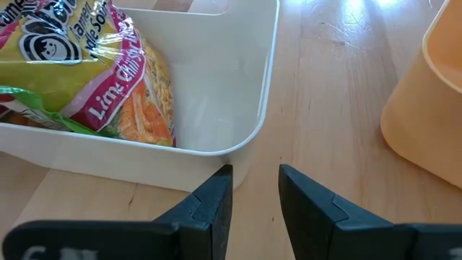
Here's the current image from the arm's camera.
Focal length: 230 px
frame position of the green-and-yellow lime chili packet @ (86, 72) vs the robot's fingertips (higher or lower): higher
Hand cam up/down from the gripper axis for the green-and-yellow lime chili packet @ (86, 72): up
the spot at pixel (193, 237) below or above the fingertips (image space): below
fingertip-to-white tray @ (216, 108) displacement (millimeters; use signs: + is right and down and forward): (-25, -5, 104)
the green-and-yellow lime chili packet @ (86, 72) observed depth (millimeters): 123
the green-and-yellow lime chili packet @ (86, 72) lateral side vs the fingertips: left
